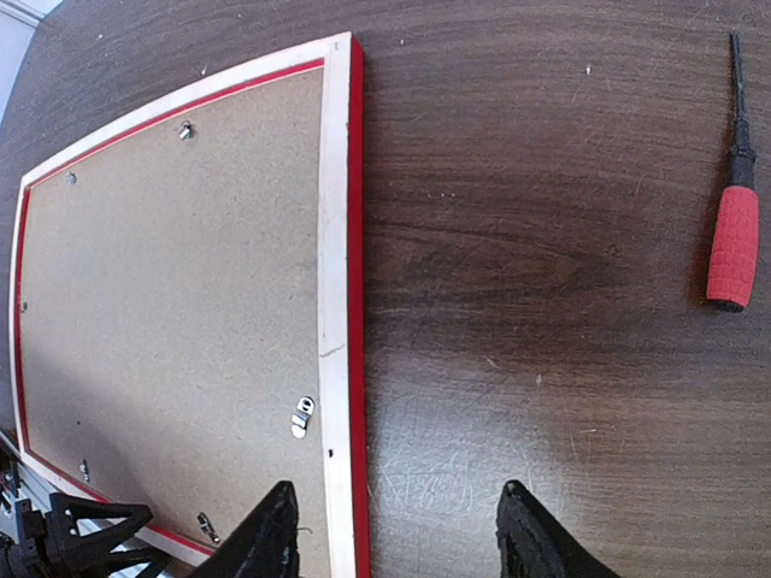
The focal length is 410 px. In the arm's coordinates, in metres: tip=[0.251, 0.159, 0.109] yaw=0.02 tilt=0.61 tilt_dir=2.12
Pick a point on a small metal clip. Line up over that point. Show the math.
Small metal clip: at (301, 416)
Going straight down, the gripper lands at: (467, 419)
Gap right in the image ≈ -0.082 m
Gap up in the image ≈ 0.000 m
Image right, in the arm's axes = (cos(yaw), sin(yaw)) = (cos(0.02), sin(0.02)) = (1.000, 0.020)
Image up, in the arm's axes = (-sin(yaw), cos(yaw)) = (-0.020, 1.000)
Move = gap right · image right + gap up · image up = -0.082 · (1.000, 0.020) + 0.000 · (-0.020, 1.000) = (-0.082, -0.002) m
Goal = tip + move = (0.251, 0.159) + (-0.082, -0.002) = (0.169, 0.157) m
Length of the move = √((-0.082)² + (-0.002)²) = 0.082 m
Already lined up (within 0.02 m)? 0.082 ≥ 0.02, so no
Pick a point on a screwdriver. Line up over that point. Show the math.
Screwdriver: at (735, 246)
Going straight down, the gripper lands at: (467, 419)
Gap right in the image ≈ 0.129 m
Gap up in the image ≈ 0.072 m
Image right, in the arm's axes = (cos(yaw), sin(yaw)) = (cos(0.02), sin(0.02)) = (1.000, 0.020)
Image up, in the arm's axes = (-sin(yaw), cos(yaw)) = (-0.020, 1.000)
Move = gap right · image right + gap up · image up = 0.129 · (1.000, 0.020) + 0.072 · (-0.020, 1.000) = (0.128, 0.075) m
Goal = tip + move = (0.251, 0.159) + (0.128, 0.075) = (0.379, 0.234) m
Length of the move = √(0.128² + 0.075²) = 0.148 m
Already lined up (within 0.02 m)? 0.148 ≥ 0.02, so no
